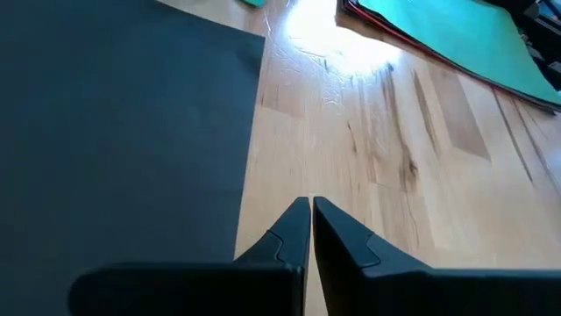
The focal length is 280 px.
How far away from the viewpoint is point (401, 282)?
0.141 feet

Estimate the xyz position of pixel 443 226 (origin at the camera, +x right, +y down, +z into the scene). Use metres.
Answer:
(0.102, 0.041, 0.179)

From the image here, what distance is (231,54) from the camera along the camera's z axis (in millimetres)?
183

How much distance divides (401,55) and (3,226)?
0.983ft

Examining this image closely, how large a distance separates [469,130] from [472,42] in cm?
17.3

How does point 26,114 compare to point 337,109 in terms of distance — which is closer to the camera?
point 26,114

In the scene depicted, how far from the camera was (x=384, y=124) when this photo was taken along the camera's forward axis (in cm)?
20.8

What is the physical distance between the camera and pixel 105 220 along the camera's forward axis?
109 millimetres

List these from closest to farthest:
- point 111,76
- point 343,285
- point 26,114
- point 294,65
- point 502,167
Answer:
point 343,285 → point 26,114 → point 111,76 → point 294,65 → point 502,167

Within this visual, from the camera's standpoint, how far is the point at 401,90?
0.240 meters

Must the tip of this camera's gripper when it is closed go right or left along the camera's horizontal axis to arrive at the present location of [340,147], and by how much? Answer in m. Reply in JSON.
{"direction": "right", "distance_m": 0.026}

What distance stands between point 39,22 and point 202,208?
0.126 metres

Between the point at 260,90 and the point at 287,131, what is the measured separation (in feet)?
0.104

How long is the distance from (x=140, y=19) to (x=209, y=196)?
0.119m

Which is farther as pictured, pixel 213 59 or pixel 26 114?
pixel 213 59

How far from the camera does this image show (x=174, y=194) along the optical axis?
12.4cm

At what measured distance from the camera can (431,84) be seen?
26.6 centimetres

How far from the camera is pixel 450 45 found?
0.320 metres

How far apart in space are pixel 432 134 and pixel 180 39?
0.644 ft

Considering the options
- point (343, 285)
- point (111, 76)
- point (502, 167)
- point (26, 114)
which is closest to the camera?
point (343, 285)

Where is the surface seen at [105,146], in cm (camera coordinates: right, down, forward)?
(-7.7, -0.7, 12.3)

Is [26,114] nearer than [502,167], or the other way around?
[26,114]

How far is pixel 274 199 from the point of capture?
0.468 ft

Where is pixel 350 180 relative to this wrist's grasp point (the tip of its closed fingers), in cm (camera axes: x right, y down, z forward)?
(3.0, -0.8, 5.9)

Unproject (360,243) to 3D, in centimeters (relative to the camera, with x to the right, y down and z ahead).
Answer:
(1.9, 2.0, 6.8)

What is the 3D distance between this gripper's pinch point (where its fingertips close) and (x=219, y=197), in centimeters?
4.5

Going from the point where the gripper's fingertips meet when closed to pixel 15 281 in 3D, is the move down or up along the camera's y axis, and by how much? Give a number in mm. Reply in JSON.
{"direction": "down", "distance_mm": 19}
